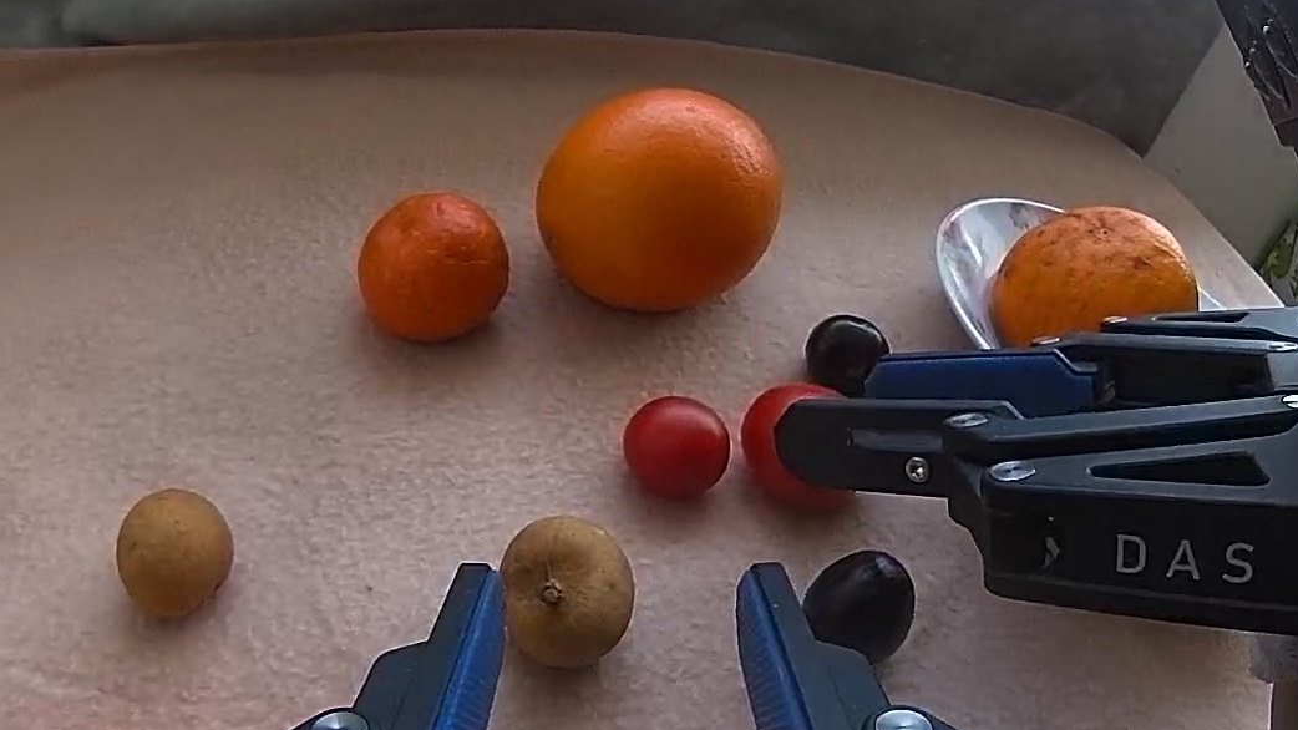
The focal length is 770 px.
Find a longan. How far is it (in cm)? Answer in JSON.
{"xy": [568, 588], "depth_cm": 13.2}
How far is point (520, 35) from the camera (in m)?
0.319
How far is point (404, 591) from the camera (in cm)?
14.9
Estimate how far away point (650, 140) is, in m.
0.194
